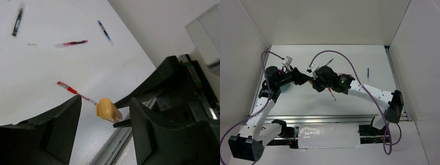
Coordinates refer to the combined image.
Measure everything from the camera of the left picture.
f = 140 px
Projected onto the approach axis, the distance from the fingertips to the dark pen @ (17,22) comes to 318 mm.
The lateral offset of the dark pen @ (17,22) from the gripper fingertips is 279 mm to the left.
